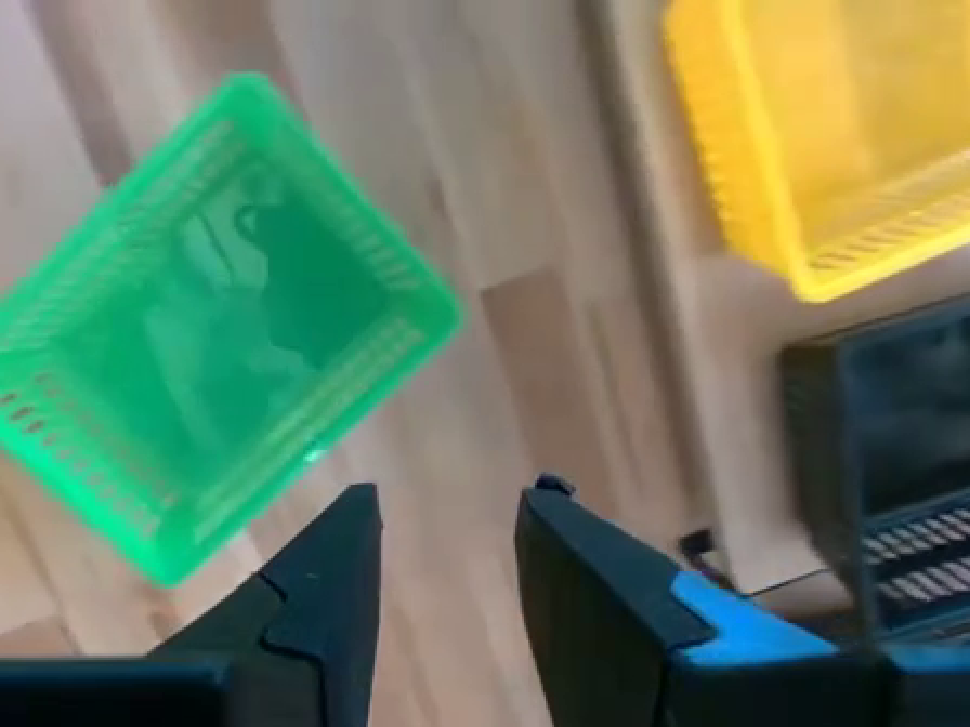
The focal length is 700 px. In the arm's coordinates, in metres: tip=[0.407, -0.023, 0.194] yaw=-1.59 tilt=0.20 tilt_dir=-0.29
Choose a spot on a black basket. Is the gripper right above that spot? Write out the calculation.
Black basket: at (923, 392)
Going straight down, the gripper lands at: (391, 379)
Error right in the picture ~ 0.225 m
Error up in the picture ~ -0.012 m
Picture right, in the arm's axes = (cos(yaw), sin(yaw)) = (cos(-1.59), sin(-1.59)) = (-0.019, -1.000)
Picture up, in the arm's axes = (-sin(yaw), cos(yaw)) = (1.000, -0.019)
Move = error right * picture right + error up * picture up = 0.225 * (-0.019, -1.000) + (-0.012) * (1.000, -0.019) = (-0.016, -0.225) m
New position = tip + move = (0.407, -0.023) + (-0.016, -0.225) = (0.391, -0.248) m
Distance to move = sqrt((-0.016)**2 + (-0.225)**2) = 0.226 m
Lined up (within 0.02 m)? 0.226 >= 0.02, so no
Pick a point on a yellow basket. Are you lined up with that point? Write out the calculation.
Yellow basket: at (875, 107)
Going straight down, the gripper lands at: (391, 379)
Error right in the picture ~ 0.186 m
Error up in the picture ~ 0.101 m
Picture right, in the arm's axes = (cos(yaw), sin(yaw)) = (cos(-1.59), sin(-1.59)) = (-0.019, -1.000)
Picture up, in the arm's axes = (-sin(yaw), cos(yaw)) = (1.000, -0.019)
Move = error right * picture right + error up * picture up = 0.186 * (-0.019, -1.000) + 0.101 * (1.000, -0.019) = (0.097, -0.188) m
New position = tip + move = (0.407, -0.023) + (0.097, -0.188) = (0.504, -0.211) m
Distance to move = sqrt(0.097**2 + (-0.188)**2) = 0.212 m
Lined up (within 0.02 m)? 0.212 >= 0.02, so no
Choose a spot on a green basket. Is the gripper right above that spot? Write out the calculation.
Green basket: at (234, 310)
Going straight down, the gripper lands at: (391, 379)
Error right in the picture ~ -0.062 m
Error up in the picture ~ 0.022 m
Picture right, in the arm's axes = (cos(yaw), sin(yaw)) = (cos(-1.59), sin(-1.59)) = (-0.019, -1.000)
Picture up, in the arm's axes = (-sin(yaw), cos(yaw)) = (1.000, -0.019)
Move = error right * picture right + error up * picture up = -0.062 * (-0.019, -1.000) + 0.022 * (1.000, -0.019) = (0.023, 0.062) m
New position = tip + move = (0.407, -0.023) + (0.023, 0.062) = (0.430, 0.039) m
Distance to move = sqrt(0.023**2 + 0.062**2) = 0.066 m
Lined up (within 0.02 m)? 0.066 >= 0.02, so no
